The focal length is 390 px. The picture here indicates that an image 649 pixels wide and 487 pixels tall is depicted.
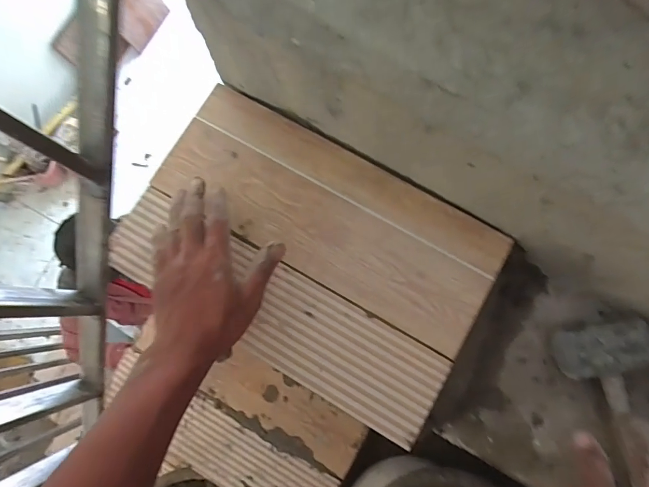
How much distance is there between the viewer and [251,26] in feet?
1.104

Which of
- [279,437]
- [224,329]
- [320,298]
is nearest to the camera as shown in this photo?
[224,329]

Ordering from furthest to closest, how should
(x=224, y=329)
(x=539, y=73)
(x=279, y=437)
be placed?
1. (x=279, y=437)
2. (x=224, y=329)
3. (x=539, y=73)

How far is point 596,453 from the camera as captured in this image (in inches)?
13.79

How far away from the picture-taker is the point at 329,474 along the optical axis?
0.597 meters

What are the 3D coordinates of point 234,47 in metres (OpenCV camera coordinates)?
(-0.090, -0.196, 0.391)

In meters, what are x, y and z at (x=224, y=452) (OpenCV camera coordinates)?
(-0.157, 0.327, 0.611)

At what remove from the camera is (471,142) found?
0.318m

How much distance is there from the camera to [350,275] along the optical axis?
42.7 centimetres

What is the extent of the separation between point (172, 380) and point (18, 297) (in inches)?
6.61

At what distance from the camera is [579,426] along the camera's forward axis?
0.453m

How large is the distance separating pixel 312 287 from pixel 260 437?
0.325m

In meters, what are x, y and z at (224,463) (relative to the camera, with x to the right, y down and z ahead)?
(-0.156, 0.344, 0.608)

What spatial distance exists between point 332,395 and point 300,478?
0.275m

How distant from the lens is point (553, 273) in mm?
463

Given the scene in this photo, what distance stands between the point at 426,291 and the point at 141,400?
289mm

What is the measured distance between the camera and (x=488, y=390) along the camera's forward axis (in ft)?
1.482

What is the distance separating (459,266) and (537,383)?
0.590 ft

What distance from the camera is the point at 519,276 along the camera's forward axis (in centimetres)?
46.8

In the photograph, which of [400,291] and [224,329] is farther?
[400,291]

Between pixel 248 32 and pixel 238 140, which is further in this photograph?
pixel 238 140

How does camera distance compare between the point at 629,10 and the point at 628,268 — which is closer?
the point at 629,10

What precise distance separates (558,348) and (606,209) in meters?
0.210
